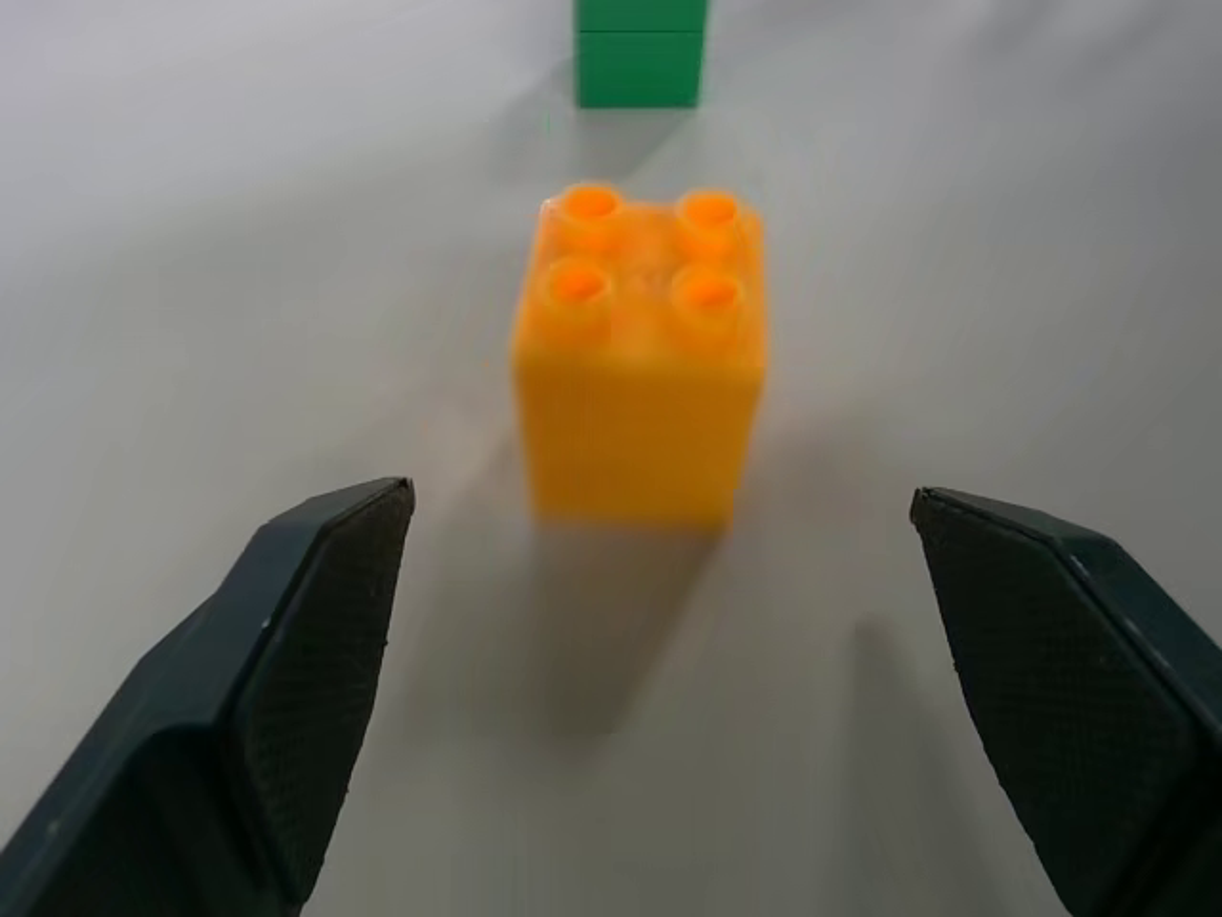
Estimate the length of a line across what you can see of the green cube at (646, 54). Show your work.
True size ≈ 3.2 cm
Endpoints: (575, 54), (701, 54)
Size in pixels = 701 - 575 = 126 px
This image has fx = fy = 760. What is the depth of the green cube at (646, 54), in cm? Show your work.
Distance = focal length · true size / size in pixels = 760 · 3.2 / 126 = 19.3 cm
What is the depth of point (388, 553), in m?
0.091
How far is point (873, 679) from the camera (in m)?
0.103
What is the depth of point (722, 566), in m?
0.116
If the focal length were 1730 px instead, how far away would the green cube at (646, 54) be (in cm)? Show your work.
Distance = focal length · true size / size in pixels = 1730 · 3.2 / 126 = 43.9 cm
